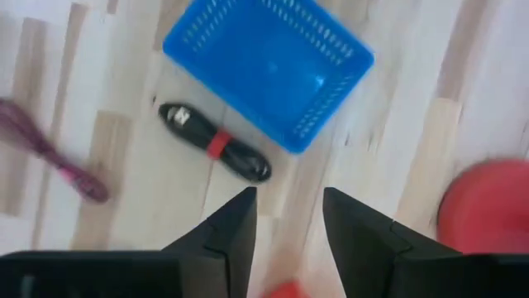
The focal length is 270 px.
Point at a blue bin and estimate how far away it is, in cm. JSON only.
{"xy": [269, 61], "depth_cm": 28.7}
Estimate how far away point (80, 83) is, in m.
0.281
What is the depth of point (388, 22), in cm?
29.2
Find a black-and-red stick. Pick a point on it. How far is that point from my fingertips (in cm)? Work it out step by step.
Where the fingertips would meet: pixel (291, 196), depth ≈ 10.9 cm
Black-and-red stick: pixel (213, 142), depth ≈ 27.0 cm
Ahead = object depth - fingertip depth = 27.0 - 10.9 = 16.1 cm
Right of the fingertips ≈ -6.2 cm
Down from the fingertips ≈ -2.6 cm
Total distance = √(ahead² + right² + down²) = √(16.1² + (-6.2)² + (-2.6)²) = 17.4 cm
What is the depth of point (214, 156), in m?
0.275
